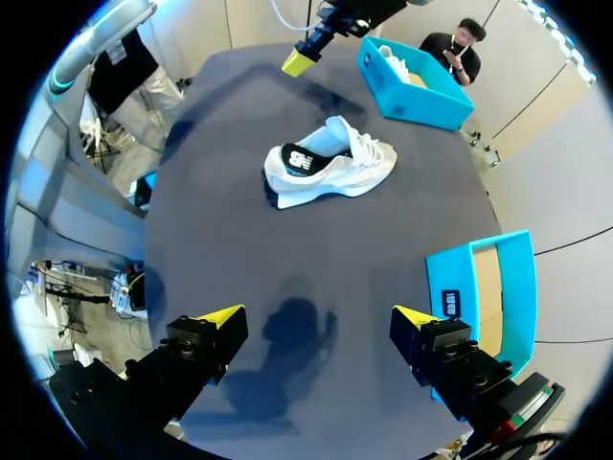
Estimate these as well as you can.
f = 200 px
**How far from the camera would you say the spot at pixel [434, 285] is?**
About 37.2 cm

**What's the camera depth reading for the spot at pixel [351, 104]?**
About 49.6 cm

**How far is the spot at pixel [302, 365] from me, looking through this camera?**
About 32.9 cm

**For the spot at pixel [436, 138] and the spot at pixel [215, 333], which is farther from the camera?**
The spot at pixel [436, 138]

**What's the depth of the spot at pixel [283, 390] in this frame?**
About 31.1 cm

